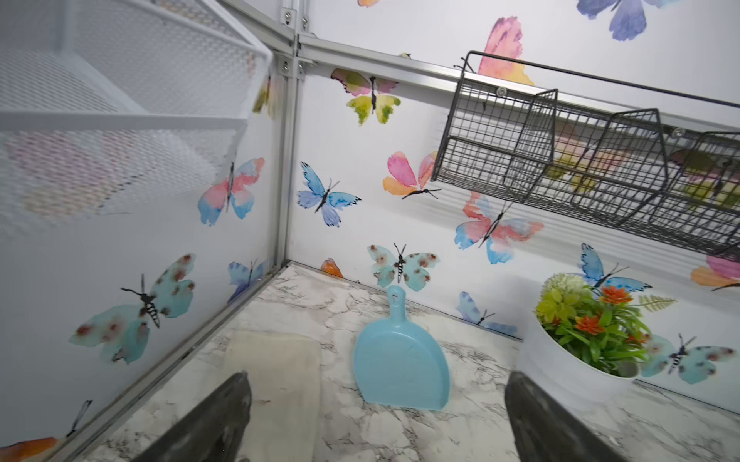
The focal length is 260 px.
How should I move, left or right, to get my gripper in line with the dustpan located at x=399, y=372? right
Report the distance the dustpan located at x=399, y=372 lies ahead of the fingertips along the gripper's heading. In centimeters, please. approx. 19.3 cm
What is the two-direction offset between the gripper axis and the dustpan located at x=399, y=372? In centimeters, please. 3.8 cm right, then 25.3 cm down
